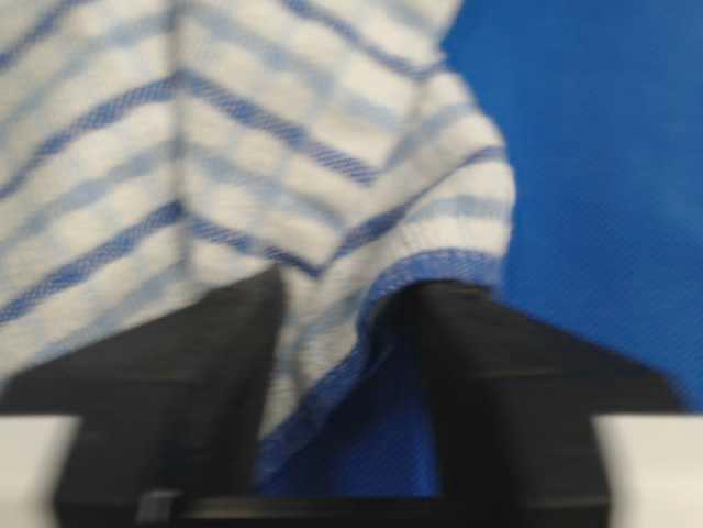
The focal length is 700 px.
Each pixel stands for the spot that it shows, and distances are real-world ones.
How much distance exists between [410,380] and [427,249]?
3.6 cm

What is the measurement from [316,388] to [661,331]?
0.242 feet

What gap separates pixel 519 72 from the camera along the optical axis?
0.483ft

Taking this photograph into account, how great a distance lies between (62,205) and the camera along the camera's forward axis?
157 millimetres

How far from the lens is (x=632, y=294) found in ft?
0.463

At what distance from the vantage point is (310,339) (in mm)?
153

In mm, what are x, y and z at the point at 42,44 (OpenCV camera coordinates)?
(-69, -50, 161)

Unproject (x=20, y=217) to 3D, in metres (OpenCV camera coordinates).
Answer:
(-0.073, -0.009, 0.159)

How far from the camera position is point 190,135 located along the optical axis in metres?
0.157

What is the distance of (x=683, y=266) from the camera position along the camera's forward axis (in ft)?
0.462

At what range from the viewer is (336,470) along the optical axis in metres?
0.152

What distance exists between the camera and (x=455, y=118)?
156 mm

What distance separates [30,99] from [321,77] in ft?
0.221

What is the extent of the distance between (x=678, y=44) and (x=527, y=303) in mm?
63

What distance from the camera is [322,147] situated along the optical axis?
0.157 metres

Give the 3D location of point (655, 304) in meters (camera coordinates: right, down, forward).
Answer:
(0.064, 0.009, 0.141)

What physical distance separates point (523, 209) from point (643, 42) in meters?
0.043
